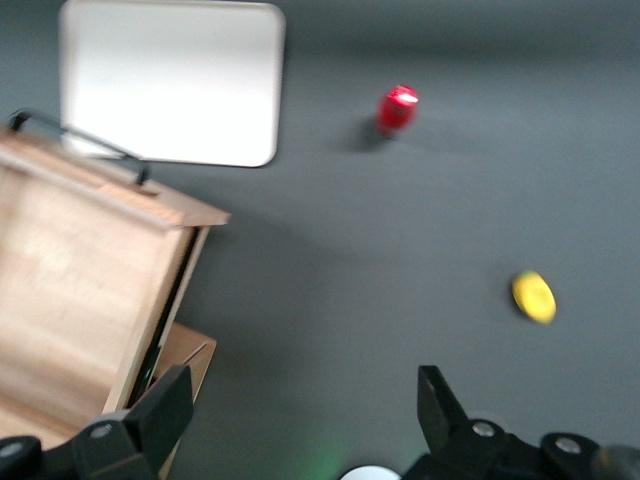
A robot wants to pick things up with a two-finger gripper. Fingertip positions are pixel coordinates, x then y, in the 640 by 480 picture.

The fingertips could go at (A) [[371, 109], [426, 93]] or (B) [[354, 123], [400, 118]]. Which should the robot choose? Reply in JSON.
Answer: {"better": "A", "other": "slips"}

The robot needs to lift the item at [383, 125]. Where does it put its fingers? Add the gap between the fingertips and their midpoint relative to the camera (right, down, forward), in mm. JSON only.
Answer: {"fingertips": [[376, 108], [422, 101]], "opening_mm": 59, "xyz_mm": [96, -173, 491]}

